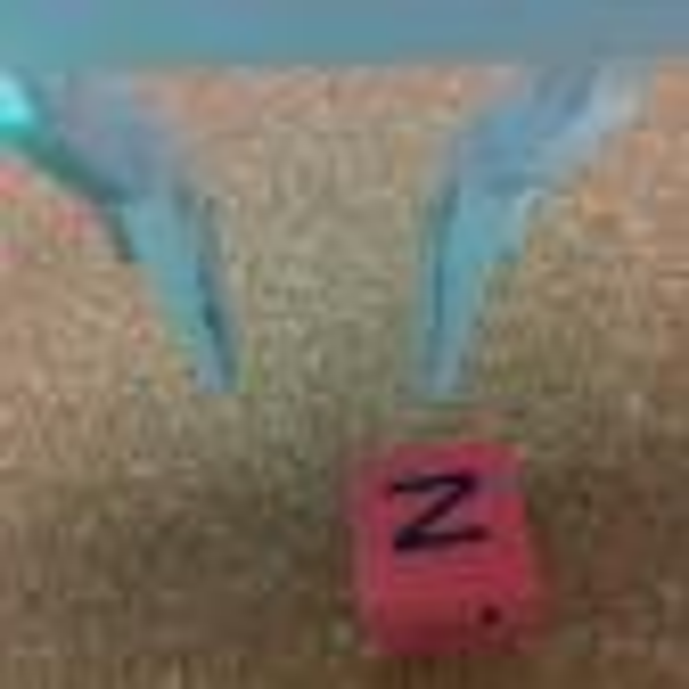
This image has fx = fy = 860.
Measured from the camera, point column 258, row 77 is 32.4 centimeters away.
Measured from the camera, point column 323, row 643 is 20.1 centimeters away.
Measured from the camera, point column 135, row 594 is 21.5 centimeters away.
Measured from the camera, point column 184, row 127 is 31.4 centimeters away.
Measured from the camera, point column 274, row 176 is 29.3 centimeters away.
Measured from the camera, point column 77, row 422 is 24.7 centimeters away.
